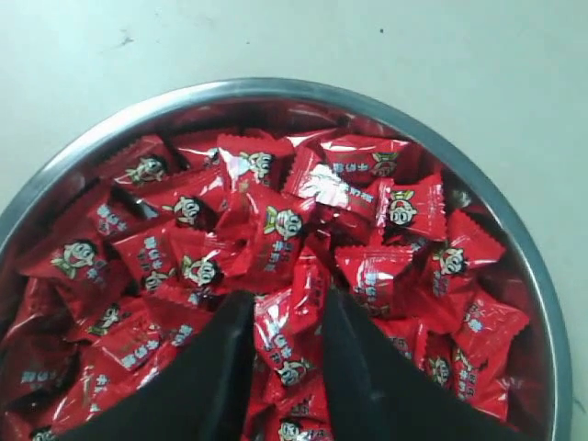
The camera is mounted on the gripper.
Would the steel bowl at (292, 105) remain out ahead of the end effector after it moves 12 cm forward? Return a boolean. false
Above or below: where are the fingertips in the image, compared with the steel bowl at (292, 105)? below
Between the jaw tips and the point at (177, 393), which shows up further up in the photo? the jaw tips
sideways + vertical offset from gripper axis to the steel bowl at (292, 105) 0.2 cm right, 4.4 cm up
